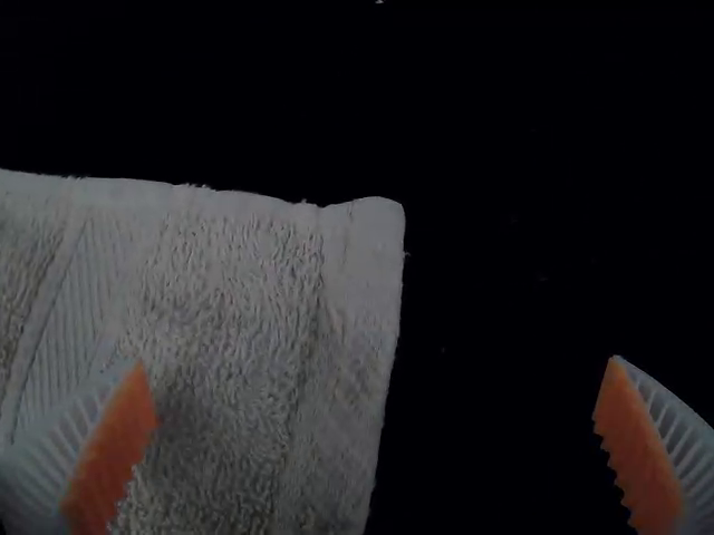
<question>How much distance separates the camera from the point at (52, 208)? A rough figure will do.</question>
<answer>I'd estimate 15 cm.</answer>
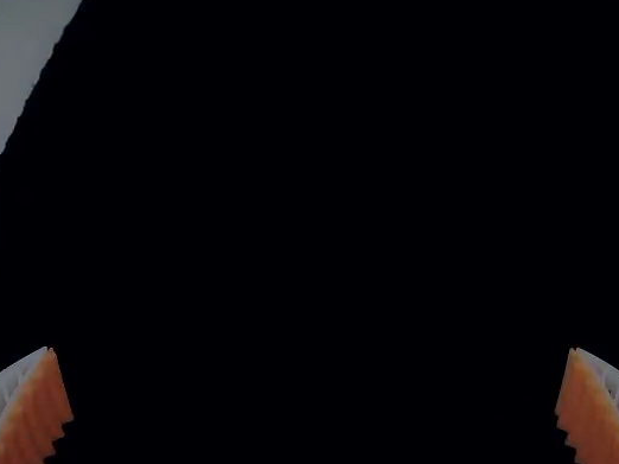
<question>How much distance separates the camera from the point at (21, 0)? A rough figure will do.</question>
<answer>I'd estimate 51 cm.</answer>
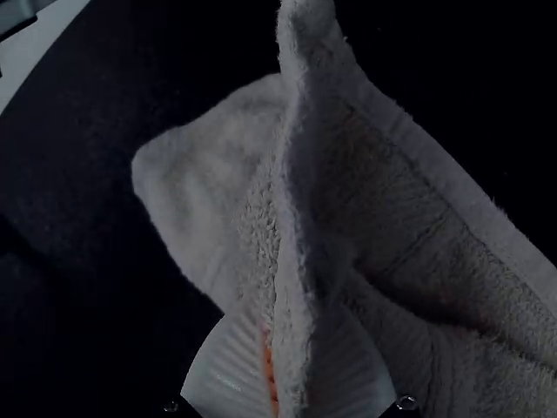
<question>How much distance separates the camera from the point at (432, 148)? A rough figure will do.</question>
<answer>I'd estimate 17 cm.</answer>
